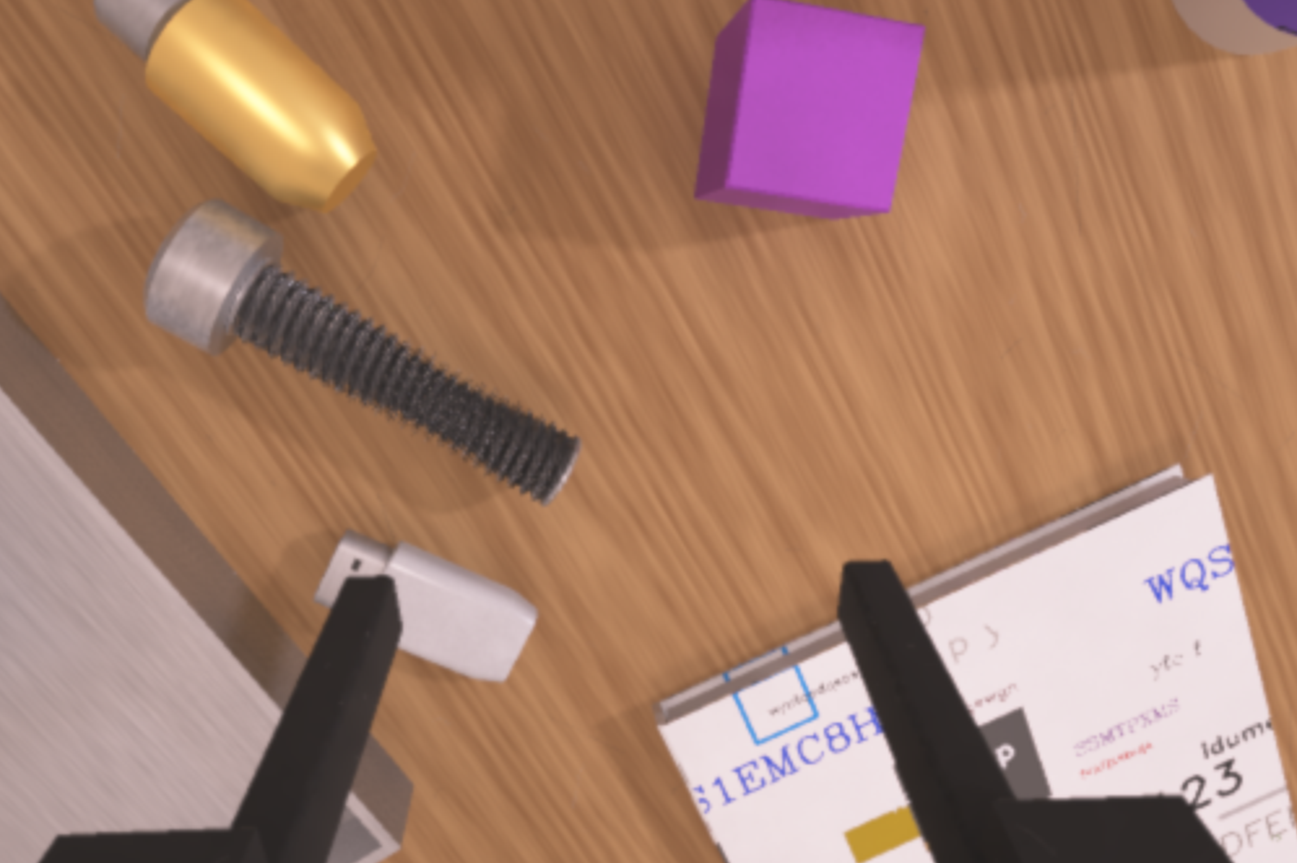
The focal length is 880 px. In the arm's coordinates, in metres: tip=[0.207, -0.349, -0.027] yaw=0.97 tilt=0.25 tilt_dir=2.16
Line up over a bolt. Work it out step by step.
Bolt: pixel (279, 313)
Spot straight below the gripper: (588, 482)
Gap right in the image ≈ -0.053 m
Gap up in the image ≈ 0.038 m
Image right, in the arm's axes = (cos(yaw), sin(yaw)) = (cos(0.97), sin(0.97)) = (0.565, 0.825)
Image up, in the arm's axes = (-sin(yaw), cos(yaw)) = (-0.825, 0.565)
Move = gap right * image right + gap up * image up = -0.053 * (0.565, 0.825) + 0.038 * (-0.825, 0.565) = (-0.061, -0.022) m
New position = tip + move = (0.207, -0.349) + (-0.061, -0.022) = (0.146, -0.371) m
Distance to move = sqrt((-0.061)^2 + (-0.022)^2) = 0.065 m
Lined up already (within 0.02 m)? 0.065 >= 0.02, so no
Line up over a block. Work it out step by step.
Block: pixel (807, 110)
Spot straight below the gripper: (588, 482)
Gap right in the image ≈ 0.036 m
Gap up in the image ≈ 0.067 m
Image right, in the arm's axes = (cos(yaw), sin(yaw)) = (cos(0.97), sin(0.97)) = (0.565, 0.825)
Image up, in the arm's axes = (-sin(yaw), cos(yaw)) = (-0.825, 0.565)
Move = gap right * image right + gap up * image up = 0.036 * (0.565, 0.825) + 0.067 * (-0.825, 0.565) = (-0.035, 0.068) m
New position = tip + move = (0.207, -0.349) + (-0.035, 0.068) = (0.172, -0.281) m
Distance to move = sqrt((-0.035)^2 + 0.068^2) = 0.076 m
Lined up already (within 0.02 m)? 0.076 >= 0.02, so no
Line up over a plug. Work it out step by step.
Plug: pixel (440, 606)
Spot straight below the gripper: (588, 482)
Gap right in the image ≈ -0.031 m
Gap up in the image ≈ -0.021 m
Image right, in the arm's axes = (cos(yaw), sin(yaw)) = (cos(0.97), sin(0.97)) = (0.565, 0.825)
Image up, in the arm's axes = (-sin(yaw), cos(yaw)) = (-0.825, 0.565)
Move = gap right * image right + gap up * image up = -0.031 * (0.565, 0.825) + (-0.021) * (-0.825, 0.565) = (0.000, -0.037) m
New position = tip + move = (0.207, -0.349) + (0.000, -0.037) = (0.207, -0.386) m
Distance to move = sqrt(0.000^2 + (-0.037)^2) = 0.037 m
Lined up already (within 0.02 m)? 0.037 >= 0.02, so no
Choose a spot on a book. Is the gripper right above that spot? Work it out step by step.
Book: pixel (1066, 708)
Spot straight below the gripper: (588, 482)
Gap right in the image ≈ 0.107 m
Gap up in the image ≈ -0.057 m
Image right, in the arm's axes = (cos(yaw), sin(yaw)) = (cos(0.97), sin(0.97)) = (0.565, 0.825)
Image up, in the arm's axes = (-sin(yaw), cos(yaw)) = (-0.825, 0.565)
Move = gap right * image right + gap up * image up = 0.107 * (0.565, 0.825) + (-0.057) * (-0.825, 0.565) = (0.107, 0.056) m
New position = tip + move = (0.207, -0.349) + (0.107, 0.056) = (0.314, -0.293) m
Distance to move = sqrt(0.107^2 + 0.056^2) = 0.121 m
Lined up (within 0.02 m)? 0.121 >= 0.02, so no
